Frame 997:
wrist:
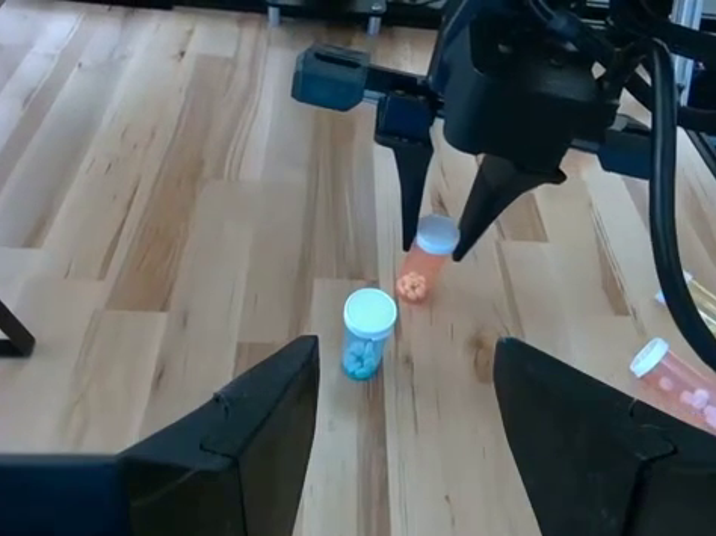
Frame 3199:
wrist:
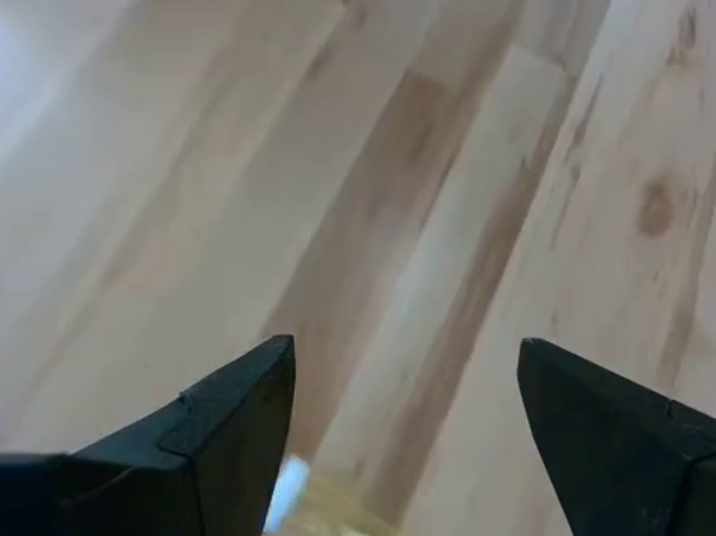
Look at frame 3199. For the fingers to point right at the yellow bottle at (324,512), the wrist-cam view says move down.
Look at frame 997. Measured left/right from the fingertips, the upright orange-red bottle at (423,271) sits 2 cm to the right.
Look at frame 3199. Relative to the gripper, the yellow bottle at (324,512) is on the left.
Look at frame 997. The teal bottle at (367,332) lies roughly 13 cm from the fingertips.
